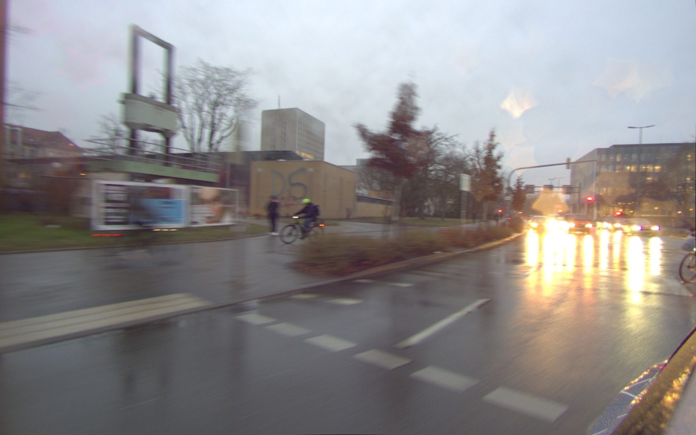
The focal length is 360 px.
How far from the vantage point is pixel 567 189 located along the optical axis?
68992 millimetres

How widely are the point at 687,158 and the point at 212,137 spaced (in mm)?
80792

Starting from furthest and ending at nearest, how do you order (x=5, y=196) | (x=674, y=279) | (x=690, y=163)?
(x=690, y=163) > (x=5, y=196) > (x=674, y=279)

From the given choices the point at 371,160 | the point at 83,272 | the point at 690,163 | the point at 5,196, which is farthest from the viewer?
the point at 690,163

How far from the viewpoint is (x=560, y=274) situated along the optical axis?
9244 mm

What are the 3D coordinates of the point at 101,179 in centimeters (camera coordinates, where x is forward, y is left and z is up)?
(1261, 848, 114)

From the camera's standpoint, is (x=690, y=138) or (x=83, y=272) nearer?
(x=83, y=272)

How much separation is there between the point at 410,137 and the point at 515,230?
710 inches

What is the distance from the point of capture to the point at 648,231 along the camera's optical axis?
3100 centimetres

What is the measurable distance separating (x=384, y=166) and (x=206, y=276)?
6.75 metres

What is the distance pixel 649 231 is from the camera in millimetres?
31072

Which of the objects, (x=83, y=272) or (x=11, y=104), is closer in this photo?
(x=83, y=272)

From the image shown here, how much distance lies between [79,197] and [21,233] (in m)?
3.49

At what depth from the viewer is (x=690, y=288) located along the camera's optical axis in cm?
767

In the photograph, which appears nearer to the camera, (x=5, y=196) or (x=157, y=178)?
(x=157, y=178)

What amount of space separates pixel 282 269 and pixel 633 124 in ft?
172

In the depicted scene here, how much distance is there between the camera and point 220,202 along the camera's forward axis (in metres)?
17.4

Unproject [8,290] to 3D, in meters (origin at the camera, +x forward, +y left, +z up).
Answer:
(5.71, 5.32, -1.18)

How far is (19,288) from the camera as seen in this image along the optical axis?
19.4 ft

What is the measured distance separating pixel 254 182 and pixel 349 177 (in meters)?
11.5

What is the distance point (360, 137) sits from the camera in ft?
37.8

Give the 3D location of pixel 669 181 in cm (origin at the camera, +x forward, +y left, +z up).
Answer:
(7007, -6353, 602)

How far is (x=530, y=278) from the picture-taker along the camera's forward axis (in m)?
8.61
